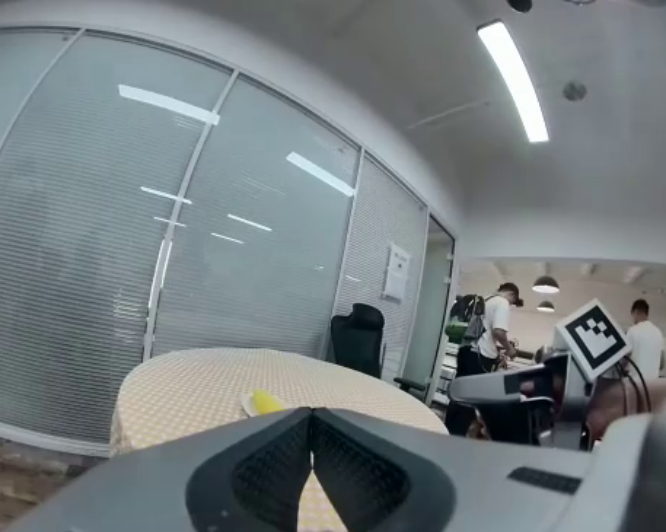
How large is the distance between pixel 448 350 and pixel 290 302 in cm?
242.5

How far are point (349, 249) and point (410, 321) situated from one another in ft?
3.578

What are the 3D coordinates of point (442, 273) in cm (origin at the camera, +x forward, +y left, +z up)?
(286.5, -146.3, -6.8)

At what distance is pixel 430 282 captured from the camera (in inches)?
106.03

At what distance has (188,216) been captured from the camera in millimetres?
950

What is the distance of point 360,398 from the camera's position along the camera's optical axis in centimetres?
67.0

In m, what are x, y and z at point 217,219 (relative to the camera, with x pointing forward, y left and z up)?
(1.045, 0.583, 0.257)

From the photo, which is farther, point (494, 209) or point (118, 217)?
point (494, 209)

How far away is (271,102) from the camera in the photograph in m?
1.268

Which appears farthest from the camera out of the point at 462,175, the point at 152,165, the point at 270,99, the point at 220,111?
the point at 462,175

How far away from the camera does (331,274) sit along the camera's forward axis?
1.515 metres

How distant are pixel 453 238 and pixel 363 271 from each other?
1961 millimetres

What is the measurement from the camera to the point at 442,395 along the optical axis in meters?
2.468

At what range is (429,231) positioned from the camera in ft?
8.790

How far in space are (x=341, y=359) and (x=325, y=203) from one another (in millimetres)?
1038

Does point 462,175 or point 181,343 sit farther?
point 462,175

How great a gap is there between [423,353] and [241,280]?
7.997 feet

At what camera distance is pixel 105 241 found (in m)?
0.688

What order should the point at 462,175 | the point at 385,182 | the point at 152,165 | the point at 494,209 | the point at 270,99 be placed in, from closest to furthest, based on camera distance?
the point at 152,165 → the point at 270,99 → the point at 385,182 → the point at 494,209 → the point at 462,175

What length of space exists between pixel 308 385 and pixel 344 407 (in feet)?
0.572

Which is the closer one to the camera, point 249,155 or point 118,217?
point 118,217

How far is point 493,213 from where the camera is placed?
9.107ft

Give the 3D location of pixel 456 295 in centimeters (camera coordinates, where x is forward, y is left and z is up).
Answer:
(284.9, -169.5, -35.4)
